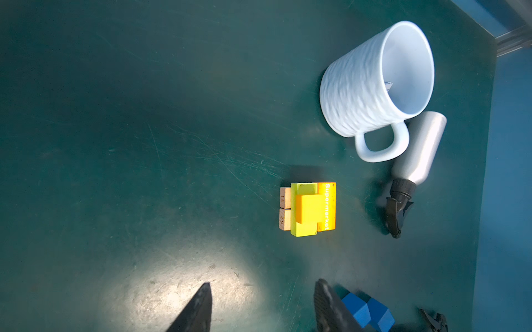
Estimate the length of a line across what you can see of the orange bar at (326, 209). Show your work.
Physical size ≈ 5.7 cm
Edge pixels: (326, 230), (327, 182)
Size in pixels = sqrt((327 - 326)^2 + (230 - 182)^2) = 48 px
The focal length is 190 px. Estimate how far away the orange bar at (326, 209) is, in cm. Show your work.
Depth = focal length * physical size / size in pixels = 190 * 5.7 / 48 = 22.6 cm
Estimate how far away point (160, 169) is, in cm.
18.8
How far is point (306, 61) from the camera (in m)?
0.246
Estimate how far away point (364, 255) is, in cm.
30.4
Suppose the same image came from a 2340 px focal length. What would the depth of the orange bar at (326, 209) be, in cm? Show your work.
Depth = focal length * physical size / size in pixels = 2340 * 5.7 / 48 = 277.9 cm
